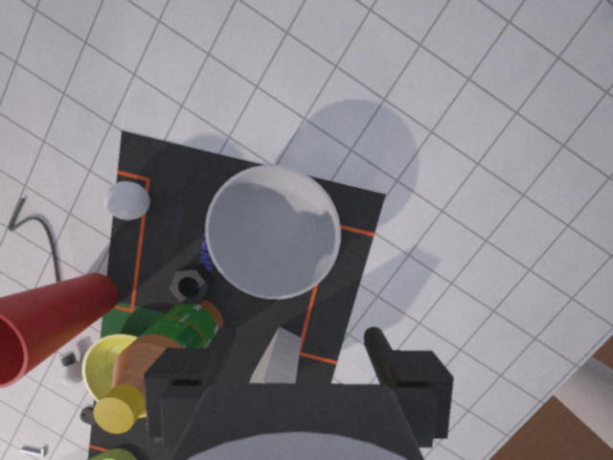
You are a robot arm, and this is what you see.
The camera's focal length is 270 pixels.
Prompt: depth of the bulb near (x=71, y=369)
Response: 12.7 inches.

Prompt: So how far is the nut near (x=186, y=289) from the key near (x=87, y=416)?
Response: 9.3 inches.

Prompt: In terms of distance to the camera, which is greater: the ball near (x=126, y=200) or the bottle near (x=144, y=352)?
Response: The ball.

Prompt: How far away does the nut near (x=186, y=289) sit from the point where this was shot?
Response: 12.0 inches.

